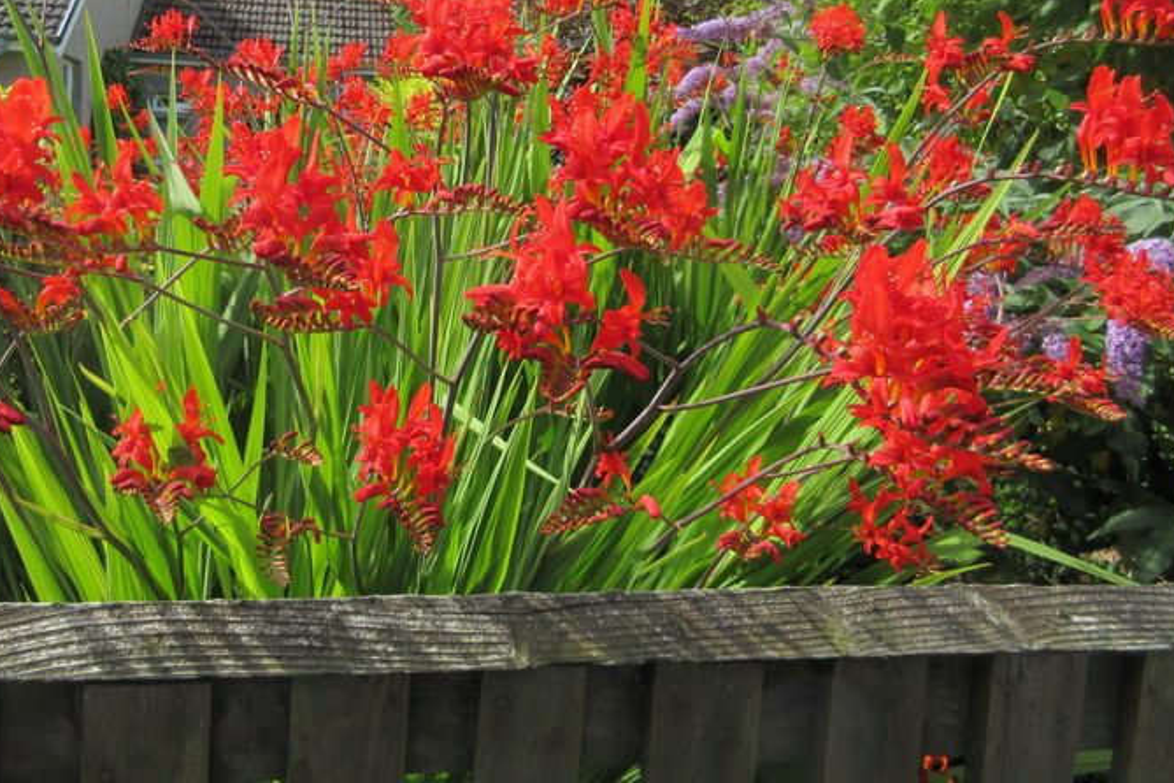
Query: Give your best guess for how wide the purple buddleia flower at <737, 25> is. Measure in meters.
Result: 0.04 m
